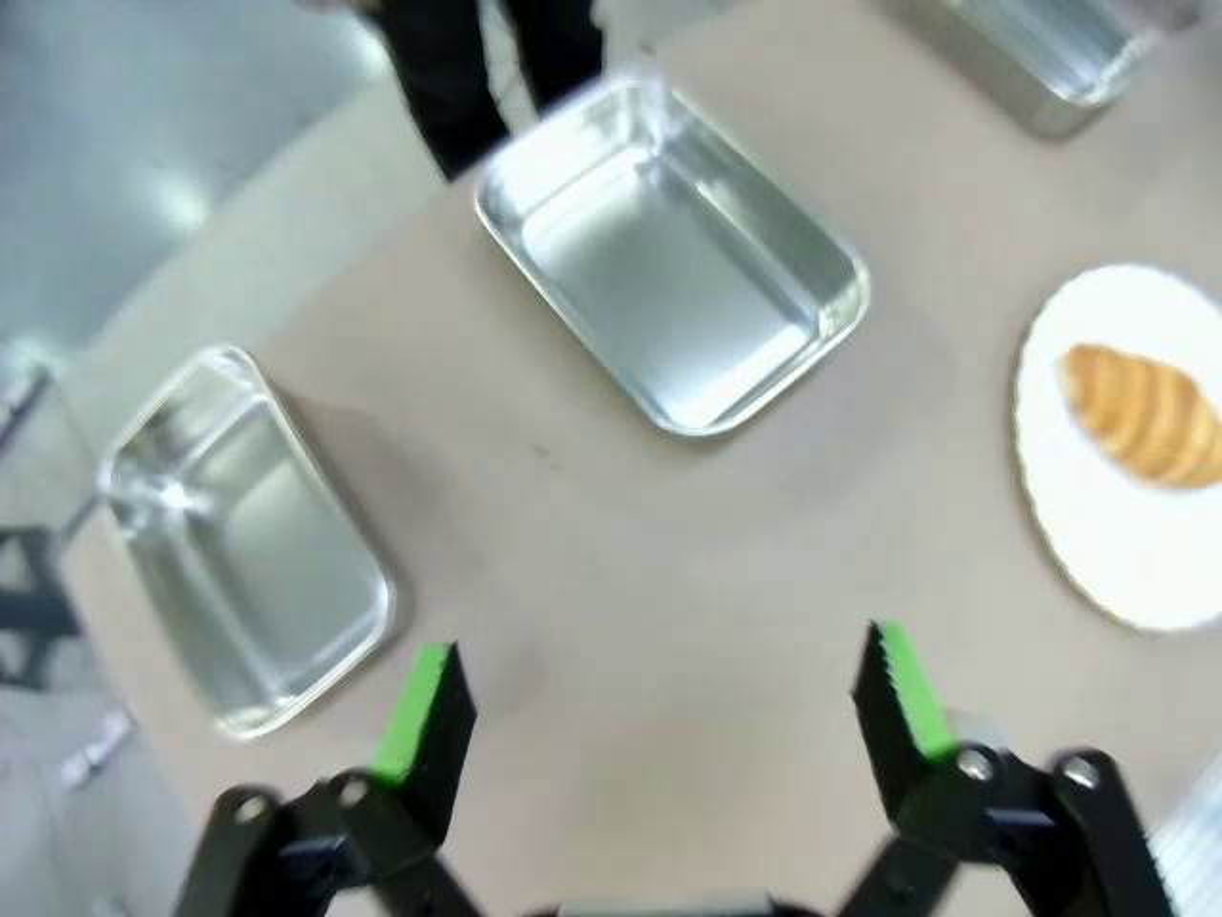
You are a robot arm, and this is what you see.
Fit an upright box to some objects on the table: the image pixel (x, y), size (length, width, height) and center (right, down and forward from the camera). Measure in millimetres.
rectangular metal tray: [266, 591], [187, 124, 50], [-202, 45, 338] mm
rectangular metal tray: [703, 289], [183, 126, 50], [28, -108, 348] mm

